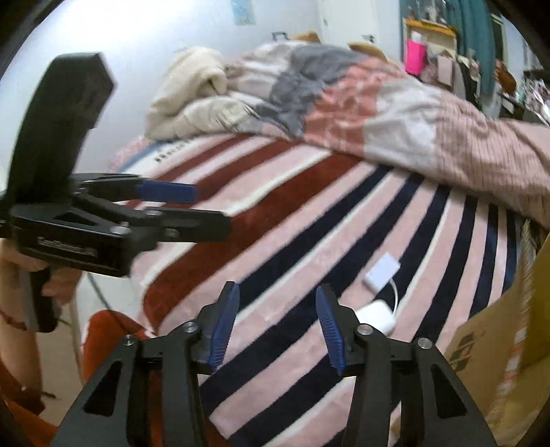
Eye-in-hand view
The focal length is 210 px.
Looking through the camera, the spot at (326, 244) is about 28.9 cm away.
When the adapter at (382, 270) and the charger block at (376, 315) are compared by camera distance, the farther is the adapter.
The spot at (319, 406) has a depth from the camera of 15.8 cm.
Measured from the camera, the spot at (277, 314) is 23.5 cm away.
The 3D distance between the adapter at (382, 270) and the spot at (304, 129) comes to 39.1 cm.
